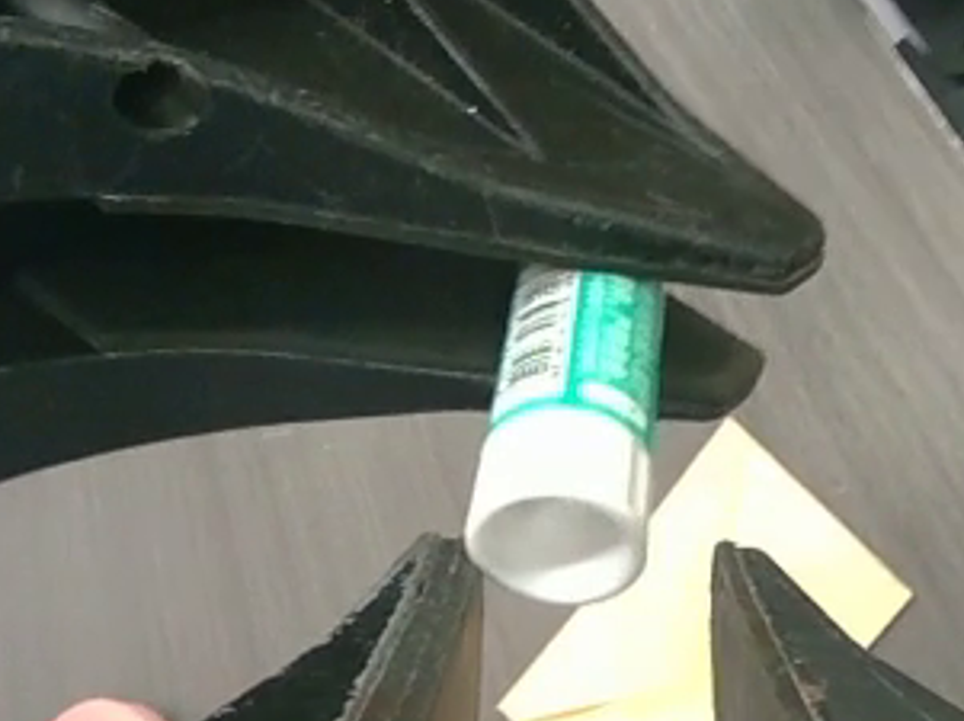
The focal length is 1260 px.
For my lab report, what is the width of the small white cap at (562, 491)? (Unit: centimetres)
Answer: 1.9 centimetres
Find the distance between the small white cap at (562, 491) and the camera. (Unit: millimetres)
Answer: 128 millimetres
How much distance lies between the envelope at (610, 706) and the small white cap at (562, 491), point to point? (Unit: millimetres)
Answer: 398 millimetres
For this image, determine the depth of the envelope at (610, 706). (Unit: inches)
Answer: 20.1 inches
